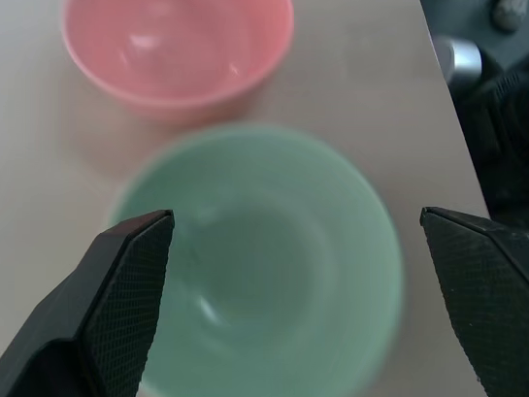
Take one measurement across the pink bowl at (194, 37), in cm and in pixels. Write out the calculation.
Actual size ≈ 12.5 cm
Endpoints: (64, 37), (291, 37)
Size in pixels = 291 − 64 = 227 px
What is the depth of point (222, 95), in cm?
20.5
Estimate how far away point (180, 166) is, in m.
0.191
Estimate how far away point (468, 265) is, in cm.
8.1
